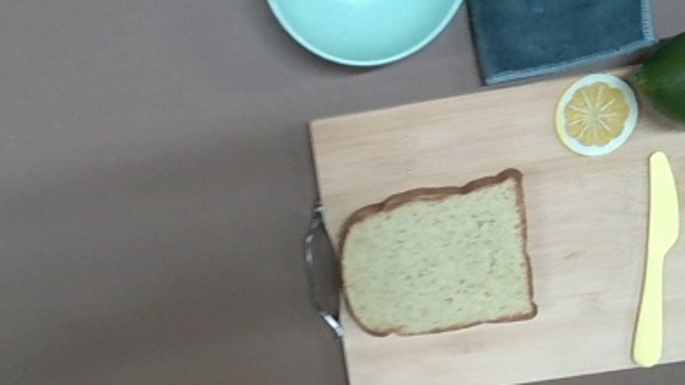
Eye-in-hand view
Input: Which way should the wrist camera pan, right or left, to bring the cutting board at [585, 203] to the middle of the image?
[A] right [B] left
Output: A
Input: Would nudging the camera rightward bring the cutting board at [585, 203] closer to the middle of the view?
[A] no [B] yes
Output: B
